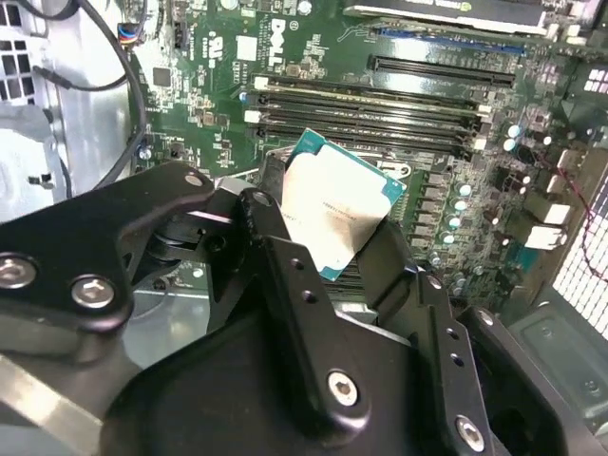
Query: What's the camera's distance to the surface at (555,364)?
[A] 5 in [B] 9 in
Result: [B]
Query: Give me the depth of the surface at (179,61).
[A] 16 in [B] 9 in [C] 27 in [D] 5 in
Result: [B]
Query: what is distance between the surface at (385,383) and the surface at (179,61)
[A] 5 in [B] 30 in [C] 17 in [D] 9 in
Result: [D]
